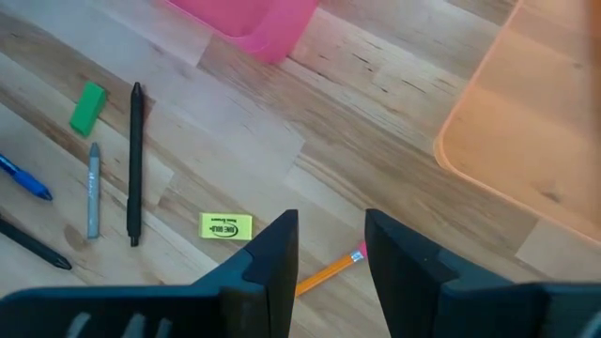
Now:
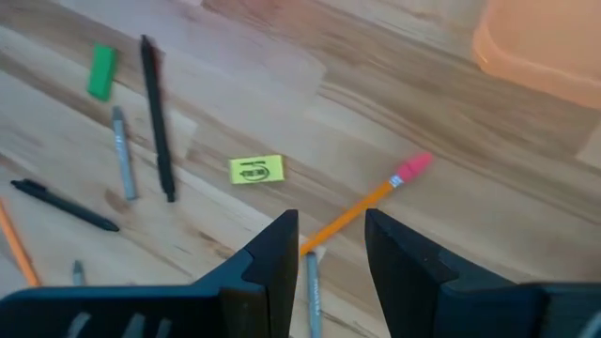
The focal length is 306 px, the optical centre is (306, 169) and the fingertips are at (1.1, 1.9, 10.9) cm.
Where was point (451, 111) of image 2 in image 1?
[411, 197]
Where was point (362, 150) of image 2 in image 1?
[328, 222]
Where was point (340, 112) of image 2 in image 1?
[312, 183]
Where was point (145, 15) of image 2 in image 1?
[142, 63]
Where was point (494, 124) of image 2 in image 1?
[448, 215]
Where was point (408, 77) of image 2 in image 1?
[377, 161]
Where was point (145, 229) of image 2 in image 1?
[100, 270]
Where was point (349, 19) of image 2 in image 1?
[330, 101]
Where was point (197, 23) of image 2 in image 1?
[190, 81]
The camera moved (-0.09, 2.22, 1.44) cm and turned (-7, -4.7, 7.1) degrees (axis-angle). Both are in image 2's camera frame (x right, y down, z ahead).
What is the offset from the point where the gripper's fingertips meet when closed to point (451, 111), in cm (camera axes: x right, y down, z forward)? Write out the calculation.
Same point in image 1: (411, 197)
Lens distortion: small
Without the rotation = (411, 197) rotated by (7, 4.7, -7.1) degrees = (440, 145)
Parallax in y = 145 − 111 = 34 px
Pixels from centre = 145 − 169 = -24 px
Depth = (focal length × move down − pixels from centre × move ahead) / parallax = (306 × 2.22 − (-24) × 1.44) / 34 = (679.32 − (-34.56)) / 34 = 713.88 / 34 = 21.0 cm
Right of the camera = (x − centre x) × depth / focal length = (451 − 306) × 21.0 / 306 = 10.0 cm
Down from the camera = (y − centre y) × depth / focal length = (111 − 169) × 21.0 / 306 = -4.0 cm
From the fingertips = (right, down, depth) − fingertips = (10.0, -4.0, 21.0) − (1.1, 1.9, 10.9) = (8.9, -5.9, 10.1) cm
Between the fingers? no
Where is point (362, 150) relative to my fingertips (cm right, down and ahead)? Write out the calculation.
Same point in image 1: (328, 222)
Lens distortion: small
Without the rotation = (328, 222) rotated by (7, 4.7, -7.1) degrees = (357, 180)
Parallax in y = 180 − 150 = 30 px
Pixels from centre = 180 − 169 = 11 px
Depth = (focal length × move down − pixels from centre × move ahead) / parallax = (306 × 2.22 − 11 × 1.44) / 30 = (679.32 − 15.84) / 30 = 663.48 / 30 = 22.1 cm
Right of the camera = (x − centre x) × depth / focal length = (362 − 306) × 22.1 / 306 = 4.0 cm
Down from the camera = (y − centre y) × depth / focal length = (150 − 169) × 22.1 / 306 = -1.4 cm
From the fingertips = (right, down, depth) − fingertips = (4.0, -1.4, 22.1) − (1.1, 1.9, 10.9) = (2.9, -3.3, 11.2) cm
Between the fingers? no
